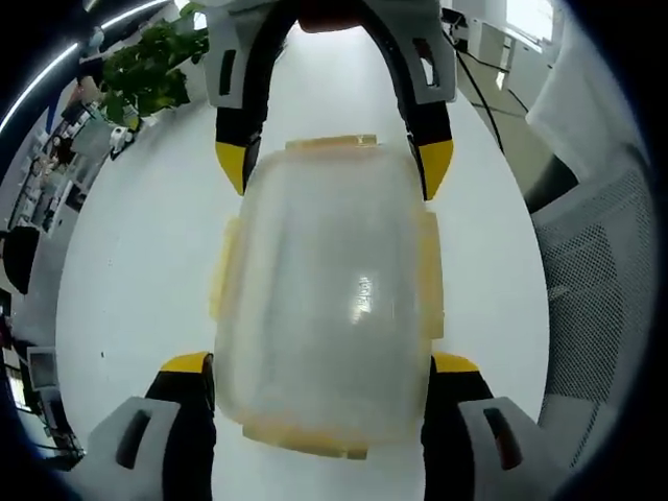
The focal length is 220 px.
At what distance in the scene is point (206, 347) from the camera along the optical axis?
0.173 meters

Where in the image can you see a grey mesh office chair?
(596, 282)

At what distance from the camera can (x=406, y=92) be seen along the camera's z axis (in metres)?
0.081

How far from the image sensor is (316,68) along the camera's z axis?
0.326 m

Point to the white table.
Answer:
[137, 262]

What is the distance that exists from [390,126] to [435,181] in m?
0.154

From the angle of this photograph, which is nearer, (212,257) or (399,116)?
(212,257)

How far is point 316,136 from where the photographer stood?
0.789 feet

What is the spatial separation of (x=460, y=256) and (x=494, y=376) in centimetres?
11.0

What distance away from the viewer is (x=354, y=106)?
0.253m

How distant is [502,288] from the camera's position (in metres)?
0.147

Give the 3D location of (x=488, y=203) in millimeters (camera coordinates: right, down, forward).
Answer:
(158, -50, 176)

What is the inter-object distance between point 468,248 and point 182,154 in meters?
0.434

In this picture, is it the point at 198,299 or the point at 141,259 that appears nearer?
the point at 198,299

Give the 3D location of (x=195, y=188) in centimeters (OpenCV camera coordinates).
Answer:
(-18.2, -8.7, 25.1)

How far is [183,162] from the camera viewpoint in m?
0.285

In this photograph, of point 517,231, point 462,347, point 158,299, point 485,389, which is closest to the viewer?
point 485,389

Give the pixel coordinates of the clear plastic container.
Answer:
[329,299]

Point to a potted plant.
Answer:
(151, 68)

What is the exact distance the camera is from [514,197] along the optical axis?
172mm

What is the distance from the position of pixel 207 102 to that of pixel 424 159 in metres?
0.517
